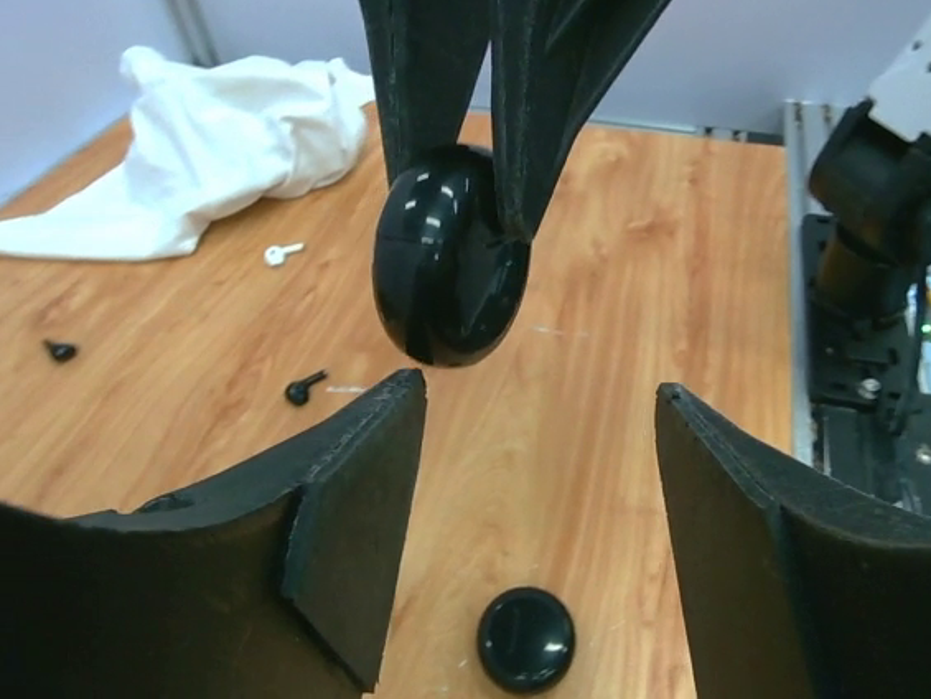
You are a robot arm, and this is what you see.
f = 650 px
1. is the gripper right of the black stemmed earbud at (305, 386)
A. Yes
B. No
A.
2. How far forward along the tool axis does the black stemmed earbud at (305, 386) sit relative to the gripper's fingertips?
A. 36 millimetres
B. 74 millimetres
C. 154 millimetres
C.
